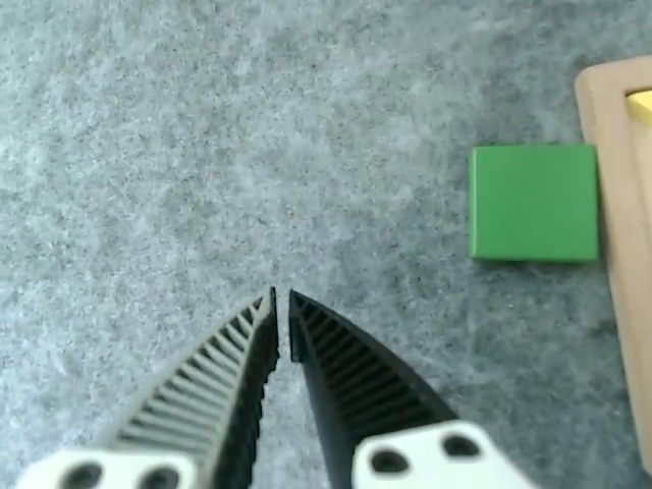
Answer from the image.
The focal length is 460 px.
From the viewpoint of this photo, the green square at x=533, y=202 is 13.2 centimeters away.
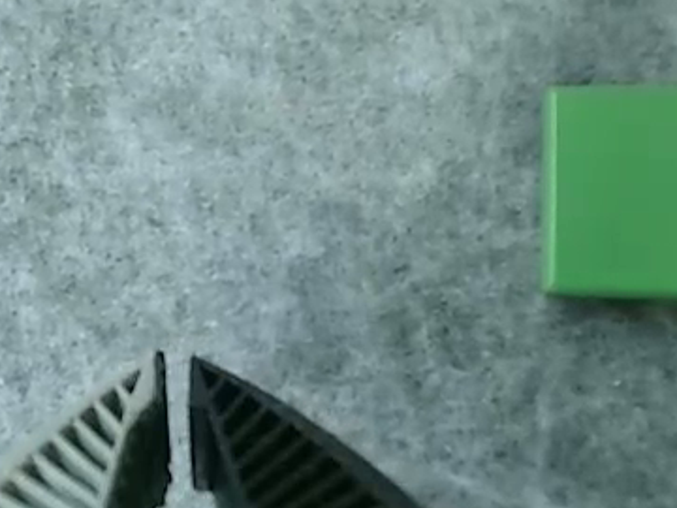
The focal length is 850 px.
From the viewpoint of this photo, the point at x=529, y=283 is 14.4 centimeters away.
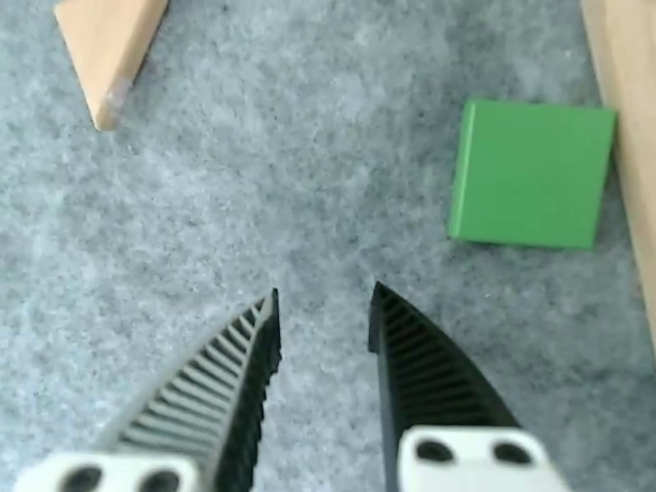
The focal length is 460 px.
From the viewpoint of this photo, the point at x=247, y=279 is 14.1 centimeters away.
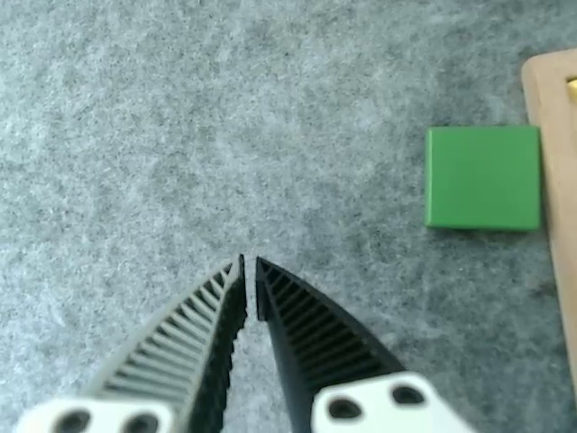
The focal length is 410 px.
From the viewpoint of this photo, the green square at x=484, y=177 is 13.0 centimeters away.
